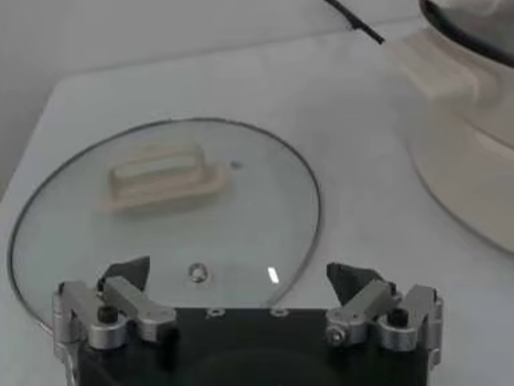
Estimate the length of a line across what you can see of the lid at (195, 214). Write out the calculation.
True size: about 27.9 cm
Opposite edges: (13, 233), (321, 202)
Size in the image = sqrt((321 - 13)^2 + (233 - 202)^2) = 310 px
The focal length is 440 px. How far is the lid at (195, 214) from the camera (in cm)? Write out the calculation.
Depth = focal length * true size / size in the image = 440 * 27.9 / 310 = 39.6 cm
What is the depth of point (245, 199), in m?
0.396
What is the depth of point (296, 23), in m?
0.644
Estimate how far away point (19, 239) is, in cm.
39.5
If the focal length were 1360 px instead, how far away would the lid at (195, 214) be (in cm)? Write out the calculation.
Depth = focal length * true size / size in the image = 1360 * 27.9 / 310 = 122.4 cm
